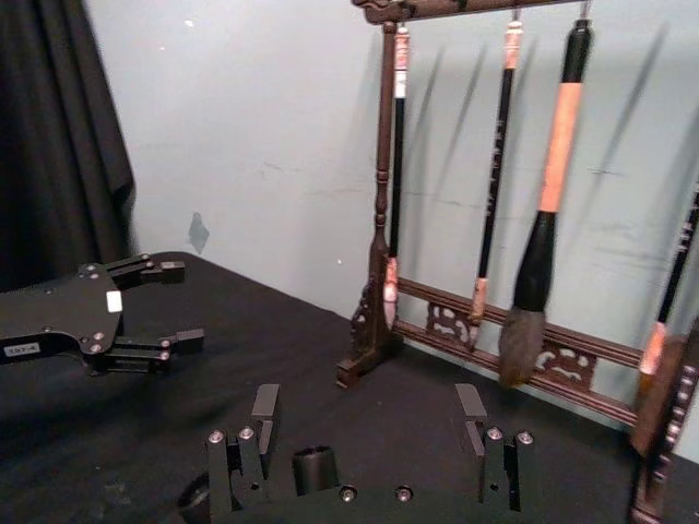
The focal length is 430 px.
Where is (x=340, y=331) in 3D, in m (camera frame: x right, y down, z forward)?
(-0.008, 0.084, 0.526)

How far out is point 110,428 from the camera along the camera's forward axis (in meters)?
0.37

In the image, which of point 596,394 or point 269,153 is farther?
point 269,153

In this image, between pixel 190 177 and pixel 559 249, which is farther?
pixel 190 177

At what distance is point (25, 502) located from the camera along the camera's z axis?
11.93 inches

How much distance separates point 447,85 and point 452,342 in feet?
0.76

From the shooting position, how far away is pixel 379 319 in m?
0.43

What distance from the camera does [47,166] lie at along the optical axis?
82.0cm

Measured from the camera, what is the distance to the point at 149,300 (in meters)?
0.61

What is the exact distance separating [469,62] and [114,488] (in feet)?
1.45

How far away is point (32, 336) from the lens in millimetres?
273

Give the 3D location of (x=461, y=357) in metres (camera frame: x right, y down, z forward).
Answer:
(0.102, 0.085, 0.382)

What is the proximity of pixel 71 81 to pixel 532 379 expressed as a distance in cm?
91.2

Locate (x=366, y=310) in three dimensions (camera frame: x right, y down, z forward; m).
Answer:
(0.019, 0.047, 0.420)

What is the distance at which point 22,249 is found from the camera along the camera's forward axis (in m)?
0.85

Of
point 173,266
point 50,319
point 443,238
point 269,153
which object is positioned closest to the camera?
point 50,319

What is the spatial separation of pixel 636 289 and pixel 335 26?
382 mm

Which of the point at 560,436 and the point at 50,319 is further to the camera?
the point at 560,436

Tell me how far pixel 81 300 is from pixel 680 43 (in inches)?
17.23

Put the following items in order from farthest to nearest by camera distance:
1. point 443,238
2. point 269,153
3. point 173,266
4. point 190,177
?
point 190,177
point 269,153
point 443,238
point 173,266

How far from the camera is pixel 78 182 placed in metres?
0.84

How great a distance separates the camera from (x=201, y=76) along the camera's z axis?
63.5cm

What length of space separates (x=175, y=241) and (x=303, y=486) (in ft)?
2.42
